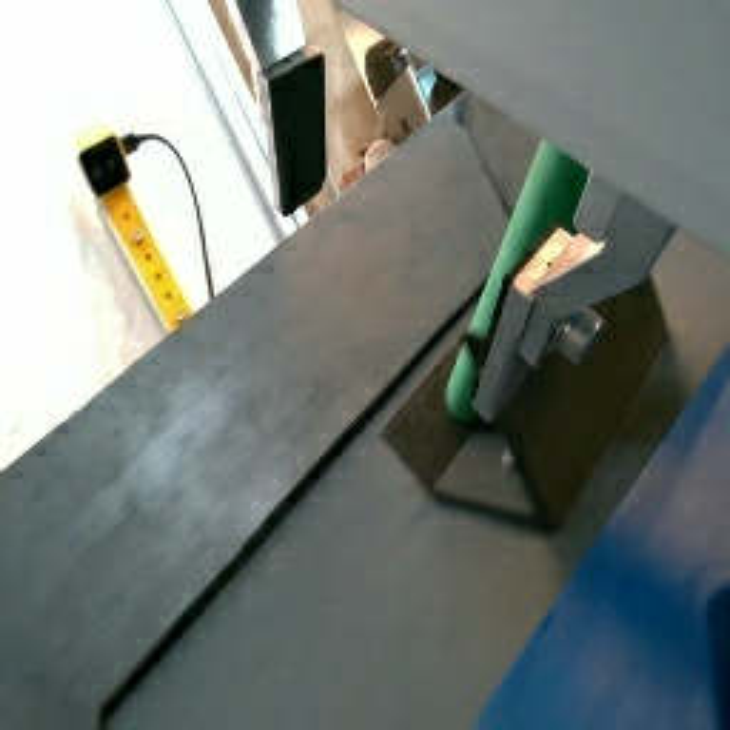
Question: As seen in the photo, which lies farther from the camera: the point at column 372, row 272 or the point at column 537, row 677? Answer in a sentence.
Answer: The point at column 372, row 272, it's more distant.

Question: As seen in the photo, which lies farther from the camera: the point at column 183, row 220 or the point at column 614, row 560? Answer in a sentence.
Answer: The point at column 183, row 220, it's more distant.

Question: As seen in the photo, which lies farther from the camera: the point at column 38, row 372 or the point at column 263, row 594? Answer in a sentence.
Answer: The point at column 38, row 372, it's more distant.

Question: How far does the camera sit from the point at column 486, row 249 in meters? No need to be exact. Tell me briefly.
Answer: Roughly 0.50 m.

